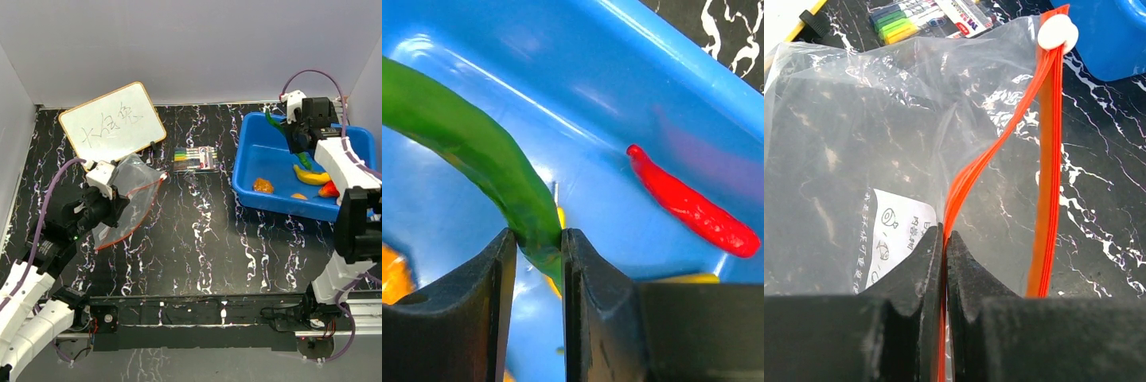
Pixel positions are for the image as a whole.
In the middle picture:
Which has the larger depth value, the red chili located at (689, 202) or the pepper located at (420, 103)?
red chili
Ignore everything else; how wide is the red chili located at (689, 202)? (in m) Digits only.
0.027
